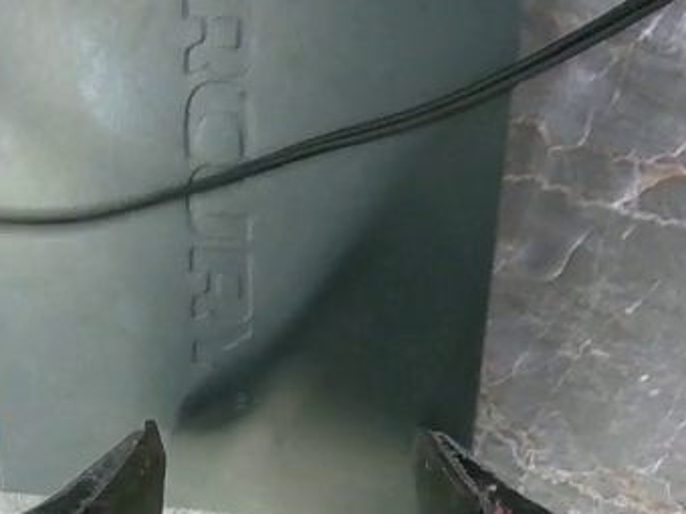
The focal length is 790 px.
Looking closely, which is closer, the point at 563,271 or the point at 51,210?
the point at 51,210

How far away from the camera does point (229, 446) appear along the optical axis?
155 mm

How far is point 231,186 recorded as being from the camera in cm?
14.2

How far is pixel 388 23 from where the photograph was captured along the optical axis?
13.3cm

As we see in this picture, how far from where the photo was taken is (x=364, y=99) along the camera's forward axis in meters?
0.14

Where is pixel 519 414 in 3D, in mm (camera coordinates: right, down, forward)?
(39, 35, 177)

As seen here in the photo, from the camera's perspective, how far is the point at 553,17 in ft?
0.51

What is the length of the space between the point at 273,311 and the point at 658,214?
8.0 cm

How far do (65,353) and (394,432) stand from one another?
6.7cm

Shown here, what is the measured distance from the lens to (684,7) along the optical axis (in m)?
0.15

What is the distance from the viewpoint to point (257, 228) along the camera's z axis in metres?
0.14

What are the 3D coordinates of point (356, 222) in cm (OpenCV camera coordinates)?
(0.2, -0.6, 14.2)

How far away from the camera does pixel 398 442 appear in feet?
0.50

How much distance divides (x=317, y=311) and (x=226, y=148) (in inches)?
1.32

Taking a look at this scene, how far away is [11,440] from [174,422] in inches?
1.44

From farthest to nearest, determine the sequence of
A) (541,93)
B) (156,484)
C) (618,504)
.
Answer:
(618,504)
(541,93)
(156,484)

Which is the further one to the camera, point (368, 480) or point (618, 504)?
point (618, 504)

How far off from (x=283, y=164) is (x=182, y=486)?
7.0 centimetres

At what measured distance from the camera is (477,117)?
0.14 m

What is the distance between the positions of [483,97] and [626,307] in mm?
62

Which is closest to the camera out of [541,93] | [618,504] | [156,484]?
[156,484]

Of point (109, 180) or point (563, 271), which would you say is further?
point (563, 271)

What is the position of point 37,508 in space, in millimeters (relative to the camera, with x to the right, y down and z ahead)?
(-41, 34, 101)
